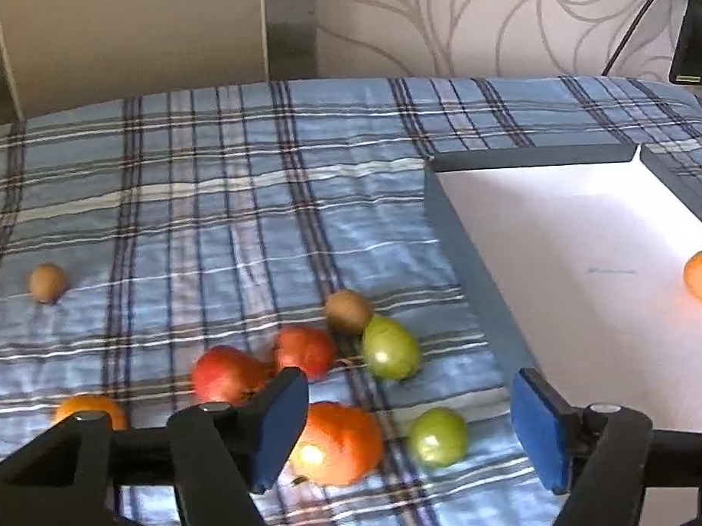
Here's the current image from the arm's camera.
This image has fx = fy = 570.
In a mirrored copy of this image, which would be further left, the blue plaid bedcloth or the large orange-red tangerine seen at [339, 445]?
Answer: the large orange-red tangerine
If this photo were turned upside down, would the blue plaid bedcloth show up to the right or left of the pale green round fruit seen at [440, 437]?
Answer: right
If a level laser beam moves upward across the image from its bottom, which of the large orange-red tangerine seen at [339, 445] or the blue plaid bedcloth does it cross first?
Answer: the large orange-red tangerine
